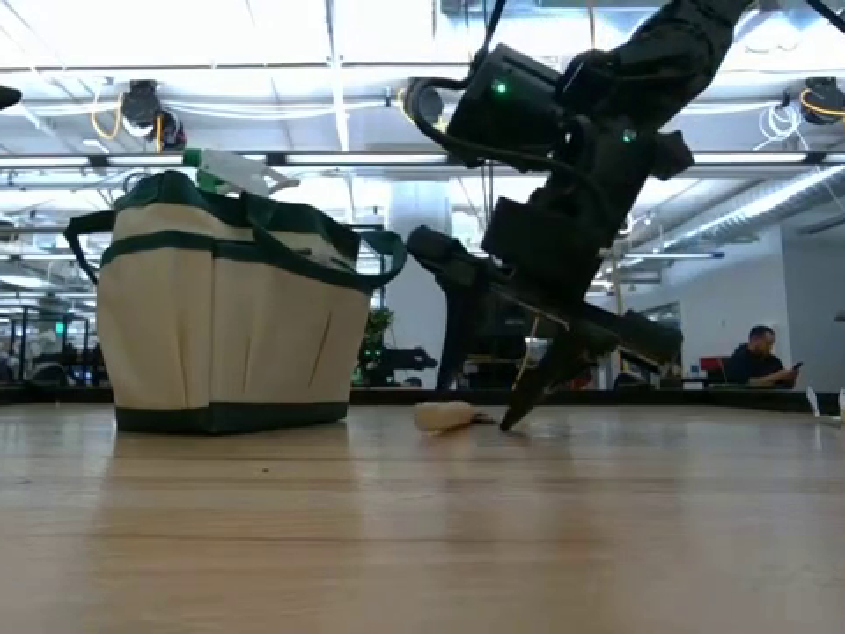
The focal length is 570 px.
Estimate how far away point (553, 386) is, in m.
0.365
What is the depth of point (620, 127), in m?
0.355
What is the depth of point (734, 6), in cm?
37.1
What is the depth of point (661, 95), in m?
0.359
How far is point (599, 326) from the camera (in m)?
0.349
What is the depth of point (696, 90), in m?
0.353
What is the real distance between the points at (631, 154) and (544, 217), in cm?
10.1
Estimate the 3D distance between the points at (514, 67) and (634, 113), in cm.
8.3
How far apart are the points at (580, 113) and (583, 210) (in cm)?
7.0
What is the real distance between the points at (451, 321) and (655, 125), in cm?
19.0
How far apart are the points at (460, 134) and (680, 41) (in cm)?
13.8
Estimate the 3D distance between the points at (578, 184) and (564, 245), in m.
0.080
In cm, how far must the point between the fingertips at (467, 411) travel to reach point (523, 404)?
3.8
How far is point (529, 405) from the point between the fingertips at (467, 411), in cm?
3.9
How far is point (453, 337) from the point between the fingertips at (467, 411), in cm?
4.9
